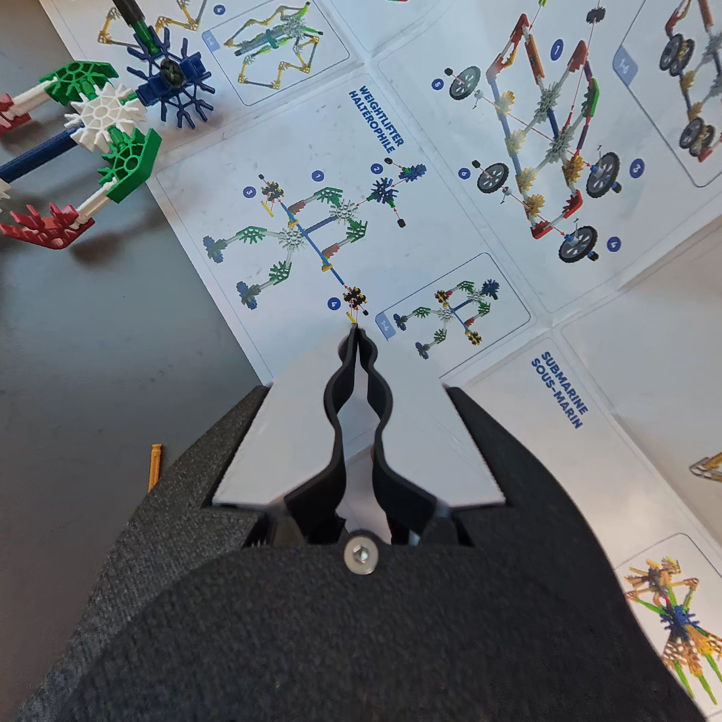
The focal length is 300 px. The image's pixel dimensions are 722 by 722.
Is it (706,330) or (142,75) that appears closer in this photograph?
(706,330)

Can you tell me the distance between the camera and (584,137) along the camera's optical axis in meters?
0.138

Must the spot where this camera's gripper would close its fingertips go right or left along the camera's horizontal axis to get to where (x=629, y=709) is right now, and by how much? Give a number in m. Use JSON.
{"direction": "right", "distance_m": 0.033}

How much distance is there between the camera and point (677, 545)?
0.144m

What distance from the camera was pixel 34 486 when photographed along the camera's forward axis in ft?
0.455

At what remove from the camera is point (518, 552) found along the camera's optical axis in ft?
0.184

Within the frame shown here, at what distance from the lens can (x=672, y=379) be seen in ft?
0.429

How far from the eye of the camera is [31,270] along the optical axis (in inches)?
6.03

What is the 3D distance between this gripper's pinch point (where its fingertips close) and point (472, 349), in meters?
0.060

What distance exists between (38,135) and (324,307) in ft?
0.593

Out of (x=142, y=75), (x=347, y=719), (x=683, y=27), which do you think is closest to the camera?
(x=347, y=719)

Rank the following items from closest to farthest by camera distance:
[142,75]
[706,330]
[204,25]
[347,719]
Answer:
[347,719] → [706,330] → [142,75] → [204,25]

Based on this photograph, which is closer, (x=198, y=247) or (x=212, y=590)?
(x=212, y=590)

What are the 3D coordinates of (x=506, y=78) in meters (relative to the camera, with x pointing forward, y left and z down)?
(0.161, -0.077, -0.150)

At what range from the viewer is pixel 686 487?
0.140 meters

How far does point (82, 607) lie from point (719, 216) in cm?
28.8

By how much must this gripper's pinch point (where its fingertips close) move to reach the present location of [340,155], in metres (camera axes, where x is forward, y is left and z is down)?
(0.019, 0.012, -0.102)

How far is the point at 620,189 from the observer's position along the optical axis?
13.0cm

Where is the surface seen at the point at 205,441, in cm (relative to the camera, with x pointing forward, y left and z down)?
(7.7, 4.0, 2.1)

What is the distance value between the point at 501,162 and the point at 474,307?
0.084 meters

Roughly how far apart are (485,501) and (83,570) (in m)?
0.177

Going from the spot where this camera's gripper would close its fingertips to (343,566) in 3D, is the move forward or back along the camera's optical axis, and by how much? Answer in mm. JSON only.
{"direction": "back", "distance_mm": 102}

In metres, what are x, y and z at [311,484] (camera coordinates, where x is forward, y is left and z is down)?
(0.067, 0.011, 0.027)

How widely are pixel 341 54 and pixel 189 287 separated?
0.538ft

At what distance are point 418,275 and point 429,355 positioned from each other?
44 millimetres

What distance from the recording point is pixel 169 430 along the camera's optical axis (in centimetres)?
14.6

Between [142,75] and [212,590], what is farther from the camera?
[142,75]
